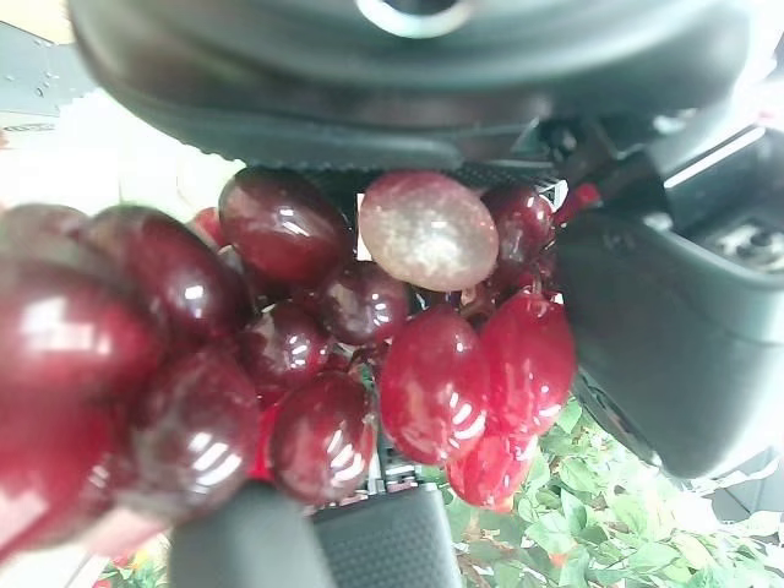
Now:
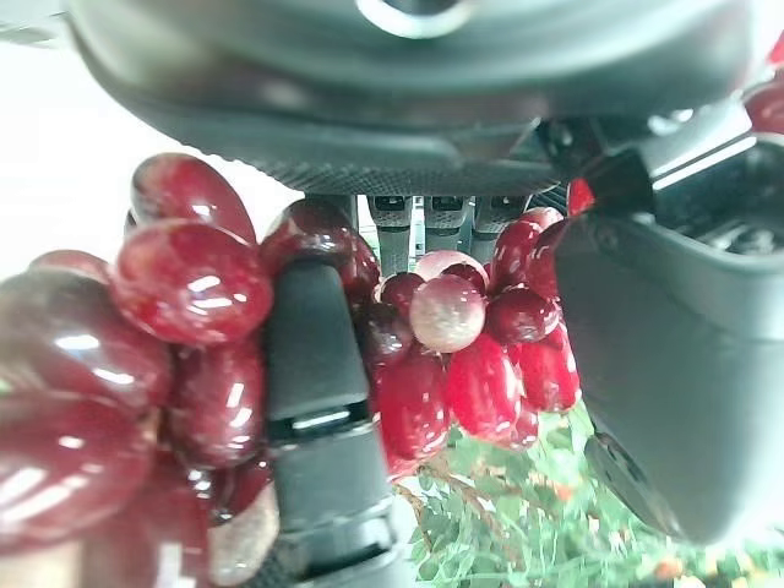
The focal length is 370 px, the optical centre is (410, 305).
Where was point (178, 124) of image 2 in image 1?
on the gripper
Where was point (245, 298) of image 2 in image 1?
moved
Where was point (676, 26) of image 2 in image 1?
on the gripper
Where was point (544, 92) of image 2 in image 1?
on the gripper
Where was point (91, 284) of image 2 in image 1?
moved
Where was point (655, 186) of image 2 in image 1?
moved
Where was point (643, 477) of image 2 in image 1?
on the gripper
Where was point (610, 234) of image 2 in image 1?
on the gripper
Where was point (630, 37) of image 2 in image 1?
on the gripper
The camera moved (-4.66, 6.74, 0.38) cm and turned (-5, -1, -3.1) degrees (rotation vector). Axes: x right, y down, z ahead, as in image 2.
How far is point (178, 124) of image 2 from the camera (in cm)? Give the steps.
Match in image 1: it moves with the camera, so can't triangulate
Depth ≈ 5.2 cm
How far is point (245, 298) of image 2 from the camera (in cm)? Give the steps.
Match in image 1: it moved, so can't triangulate
Depth ≈ 6.4 cm
